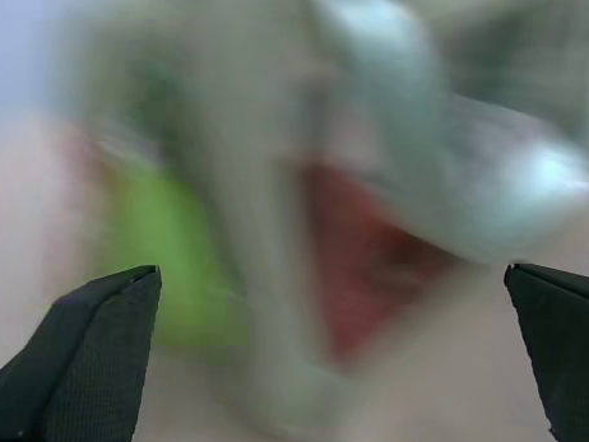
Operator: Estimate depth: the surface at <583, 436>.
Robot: 0.075 m or so.
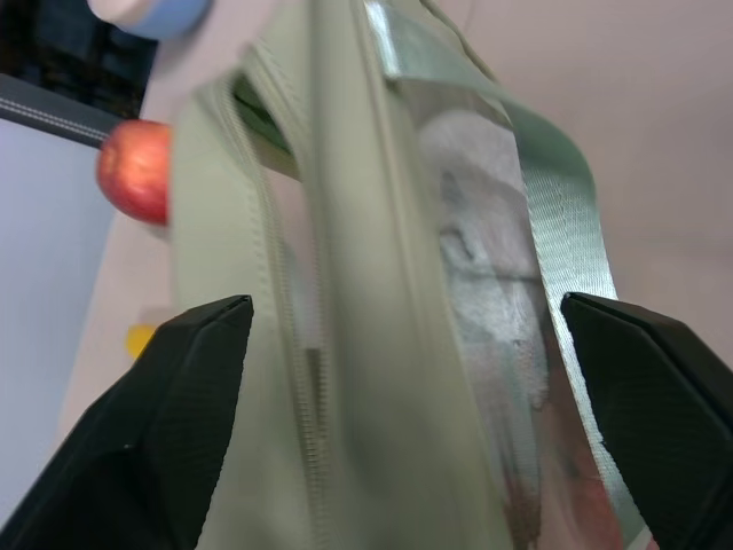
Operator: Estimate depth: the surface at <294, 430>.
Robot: 0.108 m or so.
